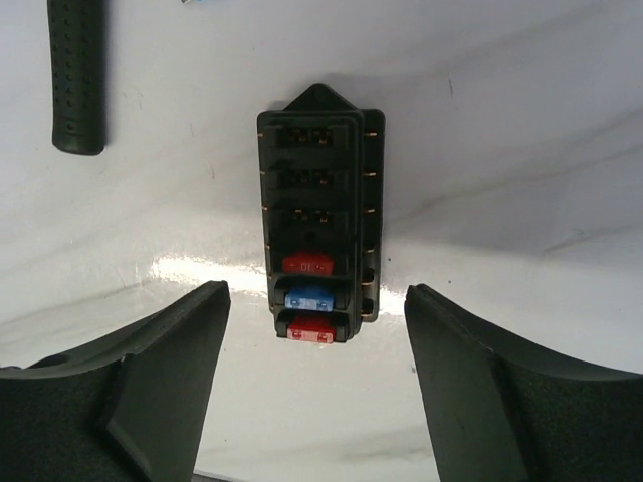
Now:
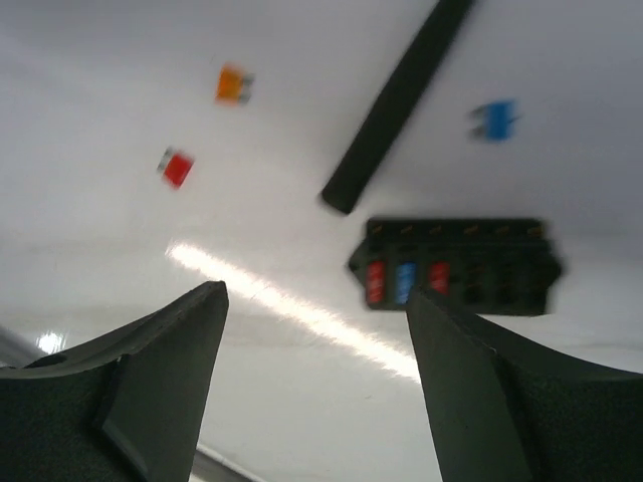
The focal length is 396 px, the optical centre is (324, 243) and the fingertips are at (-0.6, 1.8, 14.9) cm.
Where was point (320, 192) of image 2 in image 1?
[54, 137]
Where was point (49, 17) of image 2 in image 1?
out of view
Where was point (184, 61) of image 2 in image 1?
out of view
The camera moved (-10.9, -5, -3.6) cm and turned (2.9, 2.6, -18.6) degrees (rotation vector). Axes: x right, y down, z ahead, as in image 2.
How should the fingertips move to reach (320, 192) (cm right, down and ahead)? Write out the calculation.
Match in image 1: (54, 137)
Lens distortion: small
Corrected for the turn = (54, 137) rotated by (-2.9, -2.6, 18.6) degrees = (78, 71)
Parallax in x = 78 - 320 = -242 px
Pixels from centre = 78 - 324 = -246 px
Depth = (focal length * move right - pixels from centre * move ahead) / parallax = (396 * (-10.9) - (-246) * (-3.6)) / (-242) = (-4316.4 - 885.6) / (-242) = -5202 / (-242) = 21.5 cm
Right of the camera = (x - centre x) * depth / focal length = (320 - 324) * 21.5 / 396 = -0.2 cm
Down from the camera = (y - centre y) * depth / focal length = (192 - 243) * 21.5 / 396 = -2.8 cm
Offset = (right, down, depth) - fingertips = (-0.2, -2.8, 21.5) - (-0.6, 1.8, 14.9) = (0.4, -4.6, 6.6) cm
If I closed now, would that point be between the fingertips? no
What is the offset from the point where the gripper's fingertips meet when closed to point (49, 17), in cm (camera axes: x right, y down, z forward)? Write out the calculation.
Match in image 1: out of view, so can't triangulate
Depth ≈ 24.3 cm
Right of the camera ≈ -17.1 cm
Down from the camera ≈ -14.1 cm
Offset = (right, down, depth) - fingertips = (-17.1, -14.1, 24.3) - (-0.6, 1.8, 14.9) = (-16.5, -15.9, 9.4) cm
If I closed now, would that point be between the fingertips? no
